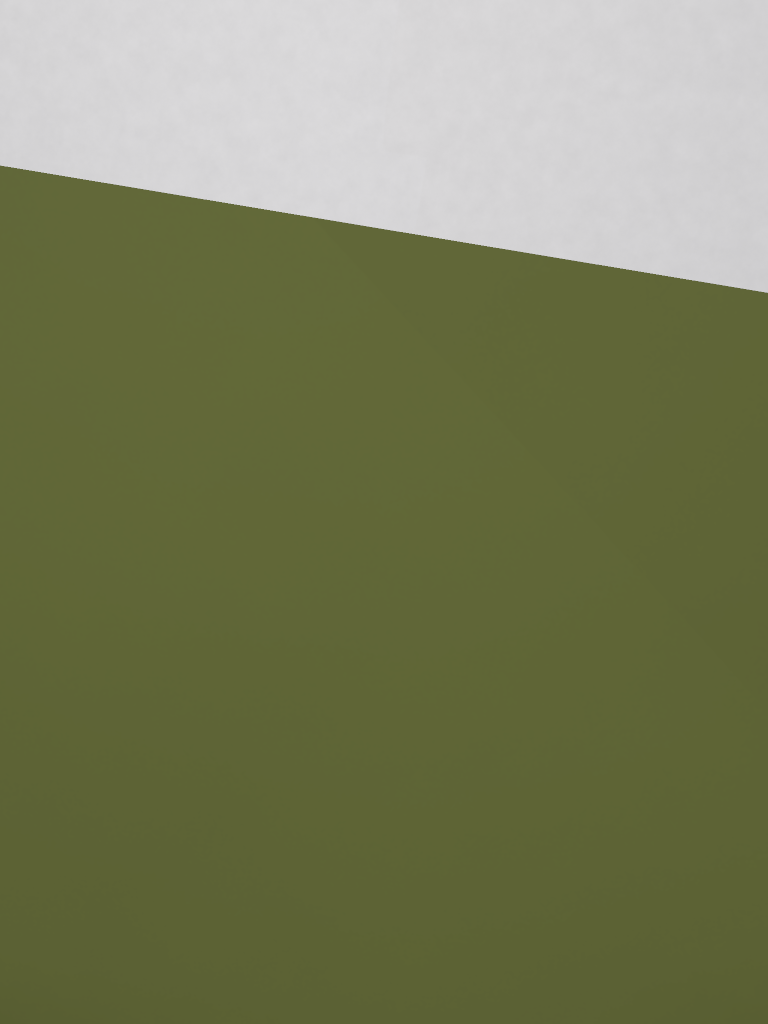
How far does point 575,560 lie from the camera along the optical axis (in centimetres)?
15.2

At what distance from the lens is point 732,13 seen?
9.594 feet

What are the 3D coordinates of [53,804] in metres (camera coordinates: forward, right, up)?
(0.165, -0.054, -0.048)

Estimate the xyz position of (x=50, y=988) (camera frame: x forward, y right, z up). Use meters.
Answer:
(0.173, -0.057, -0.081)

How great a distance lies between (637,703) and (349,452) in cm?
5.9

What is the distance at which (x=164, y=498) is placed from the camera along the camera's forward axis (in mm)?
153

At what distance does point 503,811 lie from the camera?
0.162 meters

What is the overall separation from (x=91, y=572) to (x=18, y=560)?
1.2 cm

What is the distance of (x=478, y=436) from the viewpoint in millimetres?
149

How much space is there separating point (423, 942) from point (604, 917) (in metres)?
0.030

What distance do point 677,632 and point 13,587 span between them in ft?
0.337

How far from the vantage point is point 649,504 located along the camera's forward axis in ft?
0.492

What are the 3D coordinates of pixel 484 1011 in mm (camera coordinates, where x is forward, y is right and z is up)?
(169, 17, -84)

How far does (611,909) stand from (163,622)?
8.6 cm

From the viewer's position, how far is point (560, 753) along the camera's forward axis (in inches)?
6.26

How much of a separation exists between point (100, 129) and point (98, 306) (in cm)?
332.7

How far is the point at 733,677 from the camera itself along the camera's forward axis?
15.5 cm

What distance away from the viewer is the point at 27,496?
154 millimetres
